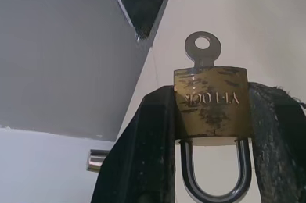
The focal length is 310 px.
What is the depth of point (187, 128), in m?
0.09
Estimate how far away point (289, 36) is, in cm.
22.6
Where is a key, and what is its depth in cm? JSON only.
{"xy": [203, 50], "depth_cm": 11.2}
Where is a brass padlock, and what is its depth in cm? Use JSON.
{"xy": [211, 105], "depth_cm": 9.0}
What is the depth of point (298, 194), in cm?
6.1
